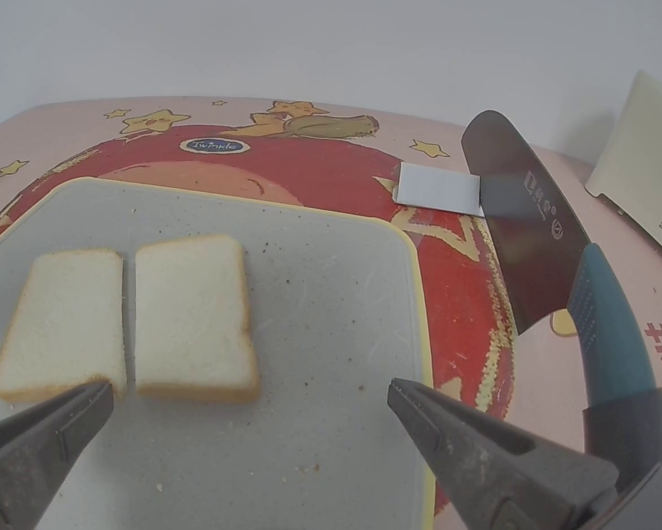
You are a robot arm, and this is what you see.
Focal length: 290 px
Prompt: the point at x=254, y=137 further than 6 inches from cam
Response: Yes.

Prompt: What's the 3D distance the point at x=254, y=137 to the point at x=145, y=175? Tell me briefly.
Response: About 4.6 inches apart.

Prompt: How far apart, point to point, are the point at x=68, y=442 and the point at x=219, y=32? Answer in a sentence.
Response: I get 17.4 inches.

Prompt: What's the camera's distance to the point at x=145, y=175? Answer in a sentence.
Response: The depth is 7.7 inches.

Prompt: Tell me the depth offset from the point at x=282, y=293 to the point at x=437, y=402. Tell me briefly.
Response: Estimated -1.9 inches.

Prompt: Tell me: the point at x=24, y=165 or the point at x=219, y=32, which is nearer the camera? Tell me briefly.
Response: the point at x=24, y=165

